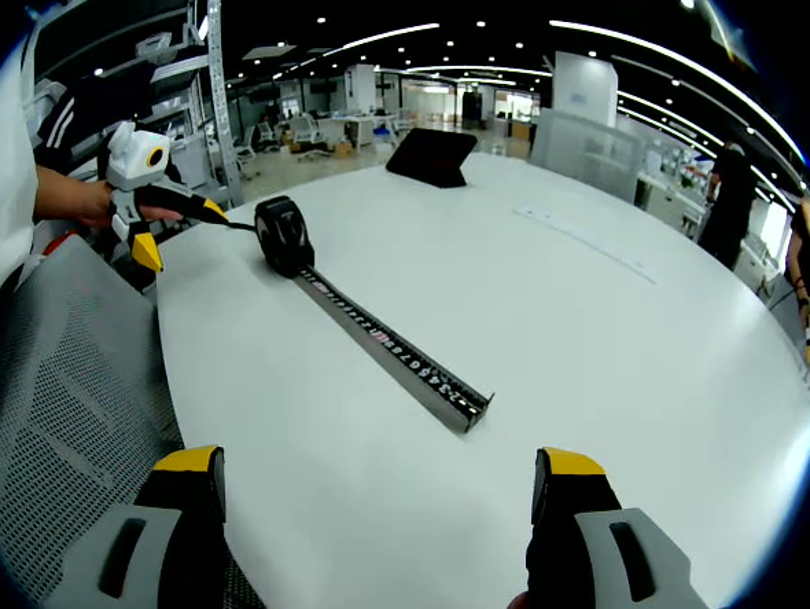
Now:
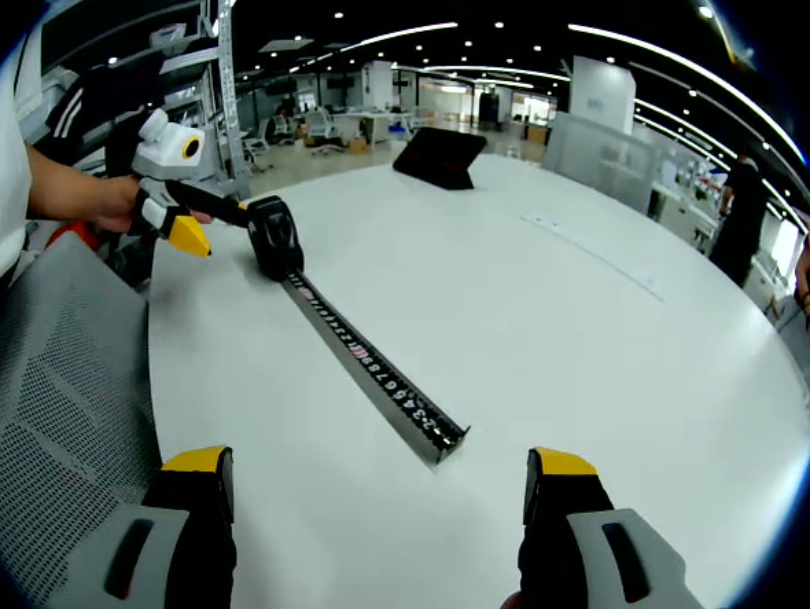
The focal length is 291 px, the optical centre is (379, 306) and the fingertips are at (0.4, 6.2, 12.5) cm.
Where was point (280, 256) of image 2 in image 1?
[291, 253]
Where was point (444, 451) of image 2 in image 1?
[472, 419]
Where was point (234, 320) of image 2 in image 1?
[250, 316]
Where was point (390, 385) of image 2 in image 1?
[414, 365]
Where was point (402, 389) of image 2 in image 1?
[426, 367]
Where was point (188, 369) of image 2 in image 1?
[207, 364]
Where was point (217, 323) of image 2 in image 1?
[233, 320]
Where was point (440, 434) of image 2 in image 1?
[467, 404]
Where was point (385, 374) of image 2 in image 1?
[408, 355]
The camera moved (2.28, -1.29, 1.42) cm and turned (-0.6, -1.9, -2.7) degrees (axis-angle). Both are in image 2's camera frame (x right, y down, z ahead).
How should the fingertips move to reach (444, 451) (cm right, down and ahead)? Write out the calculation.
Match in image 1: (472, 419)
Lens distortion: noticeable, but triangulation still works here
With the camera's turn undone = (472, 419) rotated by (0.6, 1.9, 2.7) degrees = (477, 421)
Shift in x = 477 - 444 = 33 px
Pixels from centre = 477 - 379 = 98 px
Depth = (focal length * move right - pixels from centre * move ahead) / shift = (291 * 2.28 - 98 * 1.42) / 33 = (663.48 - 139.16) / 33 = 524.32 / 33 = 15.9 cm
Right of the camera ≈ 3.9 cm
Down from the camera ≈ 8.8 cm
From the fingertips = (right, down, depth) - fingertips = (3.9, 8.8, 15.9) - (0.4, 6.2, 12.5) = (3.5, 2.6, 3.4) cm
Between the fingers? no
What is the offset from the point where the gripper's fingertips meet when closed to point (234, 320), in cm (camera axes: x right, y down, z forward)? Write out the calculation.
Match in image 1: (250, 316)
Lens distortion: too large to triangulate
Depth by eye ≈ 26.7 cm
Right of the camera ≈ -14.6 cm
Down from the camera ≈ 1.4 cm
From the fingertips = (right, down, depth) - fingertips = (-14.6, 1.4, 26.7) - (0.4, 6.2, 12.5) = (-15.0, -4.8, 14.2) cm
Between the fingers? no
